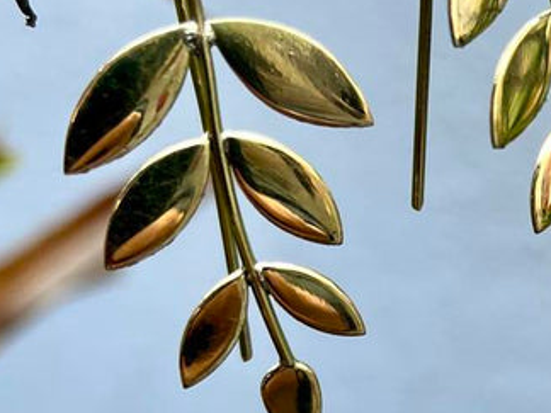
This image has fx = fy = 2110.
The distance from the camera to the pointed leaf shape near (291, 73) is 0.14 m.
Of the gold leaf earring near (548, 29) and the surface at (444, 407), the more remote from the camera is the surface at (444, 407).
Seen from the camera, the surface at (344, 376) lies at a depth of 0.37 m.
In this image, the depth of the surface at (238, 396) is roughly 0.38 m.
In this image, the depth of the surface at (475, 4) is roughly 0.14 m.
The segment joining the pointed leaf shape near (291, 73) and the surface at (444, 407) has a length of 0.24 m.
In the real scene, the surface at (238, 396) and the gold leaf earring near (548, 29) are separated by 0.24 m, point to point.
